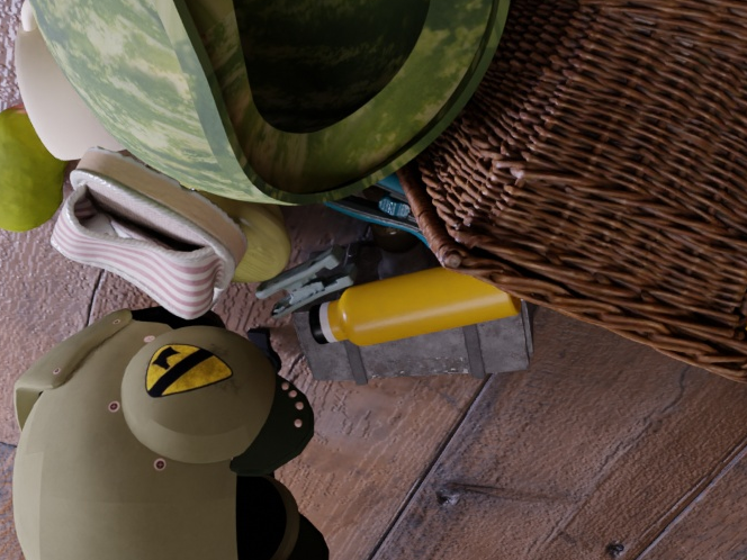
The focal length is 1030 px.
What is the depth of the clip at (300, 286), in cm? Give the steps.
Edge pixels: (256, 297), (356, 246)
True size across the line of sight ≈ 8.0 cm
Apparent size = √((356 - 256)² + (297 - 246)²) = 112 px
Depth = focal length · true size / apparent size = 1030 · 8.0 / 112 = 73.6 cm
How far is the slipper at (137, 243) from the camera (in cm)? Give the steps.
Edge pixels: (70, 173), (239, 262)
True size across the line of sight ≈ 12.1 cm
Apparent size = √((239 - 70)² + (262 - 173)²) = 191 px
Depth = focal length · true size / apparent size = 1030 · 12.1 / 191 = 65.3 cm
